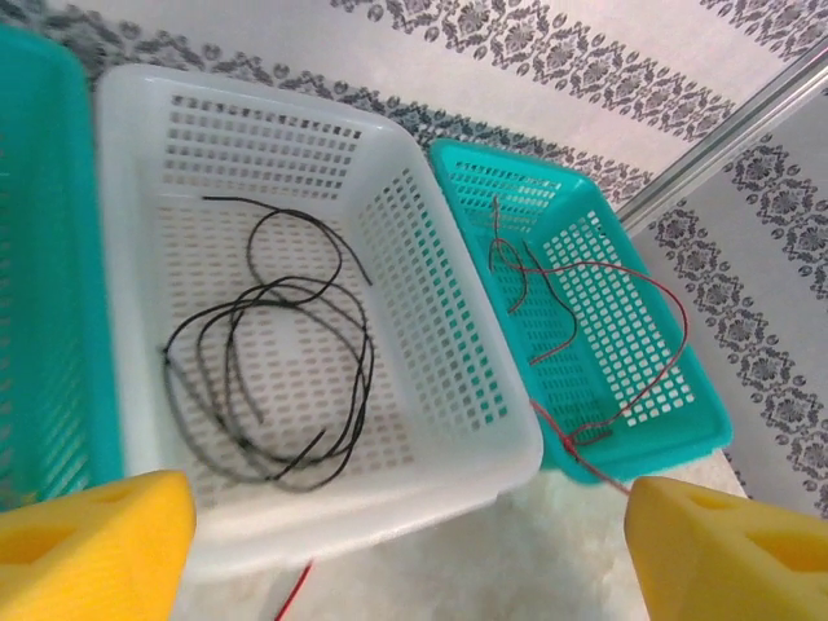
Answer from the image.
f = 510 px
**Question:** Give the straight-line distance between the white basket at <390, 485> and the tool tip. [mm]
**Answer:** 326

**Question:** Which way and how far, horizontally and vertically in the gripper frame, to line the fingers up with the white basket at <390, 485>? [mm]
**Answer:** 15 left / 227 down

